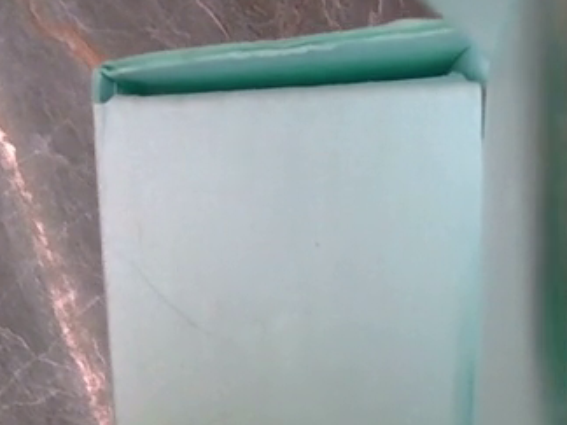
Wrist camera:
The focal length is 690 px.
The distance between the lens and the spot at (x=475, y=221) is 2.4 inches.
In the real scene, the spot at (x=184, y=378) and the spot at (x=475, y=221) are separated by 1.3 inches, point to point.
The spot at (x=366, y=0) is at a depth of 6.6 inches.
